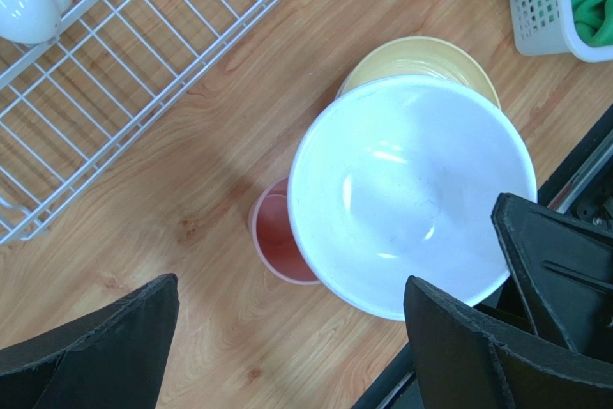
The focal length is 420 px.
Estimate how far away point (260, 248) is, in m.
0.313
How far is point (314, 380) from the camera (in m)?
0.464
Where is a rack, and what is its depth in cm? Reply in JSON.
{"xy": [9, 122], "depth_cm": 37.2}
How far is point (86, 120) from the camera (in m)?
0.389
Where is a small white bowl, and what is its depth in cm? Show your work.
Position in the image: (412, 154)
Endpoints: (367, 312), (449, 82)
Apparent size = √((449 − 367)² + (312 − 82)²) = 244 px
Physical size ≈ 11.5 cm
Depth = focal length × physical size ÷ apparent size = 420 × 11.5 ÷ 244 = 19.8 cm
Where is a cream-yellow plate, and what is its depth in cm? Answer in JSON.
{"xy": [412, 55], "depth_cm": 43.5}
